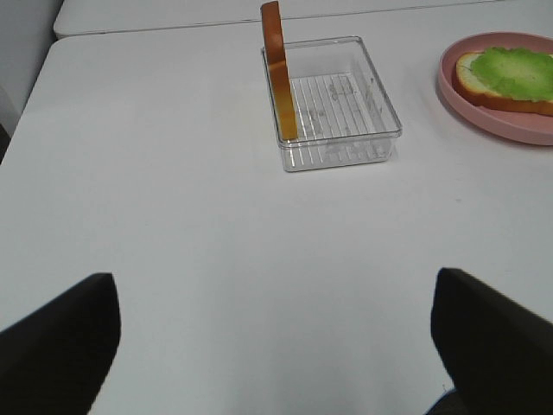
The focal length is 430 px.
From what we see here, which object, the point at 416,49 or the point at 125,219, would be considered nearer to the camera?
the point at 125,219

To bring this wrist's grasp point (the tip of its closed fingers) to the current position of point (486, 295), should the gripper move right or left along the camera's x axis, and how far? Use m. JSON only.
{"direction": "right", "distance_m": 0.049}

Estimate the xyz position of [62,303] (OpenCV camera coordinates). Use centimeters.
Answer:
(-4.8, 2.6, 9.7)

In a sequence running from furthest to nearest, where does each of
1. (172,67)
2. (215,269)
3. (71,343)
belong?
(172,67)
(215,269)
(71,343)

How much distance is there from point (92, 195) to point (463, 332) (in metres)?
0.44

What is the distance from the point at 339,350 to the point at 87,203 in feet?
0.99

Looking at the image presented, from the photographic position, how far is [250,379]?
0.34 meters

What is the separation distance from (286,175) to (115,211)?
189 millimetres

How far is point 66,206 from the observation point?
461 mm

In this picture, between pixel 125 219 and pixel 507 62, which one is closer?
pixel 125 219

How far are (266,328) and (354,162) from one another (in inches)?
8.49

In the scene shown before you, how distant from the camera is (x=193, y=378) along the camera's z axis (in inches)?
13.50

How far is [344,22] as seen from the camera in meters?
0.69

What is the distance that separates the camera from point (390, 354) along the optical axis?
35.0 cm

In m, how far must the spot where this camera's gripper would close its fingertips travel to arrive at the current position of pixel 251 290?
0.28

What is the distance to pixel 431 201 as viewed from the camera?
0.45 m

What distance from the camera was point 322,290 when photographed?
38.8 cm

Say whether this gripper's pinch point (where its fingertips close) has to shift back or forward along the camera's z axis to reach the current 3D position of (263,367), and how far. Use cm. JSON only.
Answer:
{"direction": "forward", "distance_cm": 22.5}

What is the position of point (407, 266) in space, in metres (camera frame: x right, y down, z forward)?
(0.125, 0.073, 0.402)

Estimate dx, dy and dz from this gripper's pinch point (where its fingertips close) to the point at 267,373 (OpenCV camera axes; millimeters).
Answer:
(-6, 116, 223)

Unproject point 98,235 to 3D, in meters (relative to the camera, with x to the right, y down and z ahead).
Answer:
(-0.178, 0.048, 0.435)

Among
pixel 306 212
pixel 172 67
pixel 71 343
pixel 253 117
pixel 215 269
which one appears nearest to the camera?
pixel 71 343

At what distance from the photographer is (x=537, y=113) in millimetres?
524

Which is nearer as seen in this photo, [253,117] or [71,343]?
[71,343]

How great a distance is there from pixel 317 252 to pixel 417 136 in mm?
209

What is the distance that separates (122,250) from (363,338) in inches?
9.54

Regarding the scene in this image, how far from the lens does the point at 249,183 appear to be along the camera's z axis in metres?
0.48
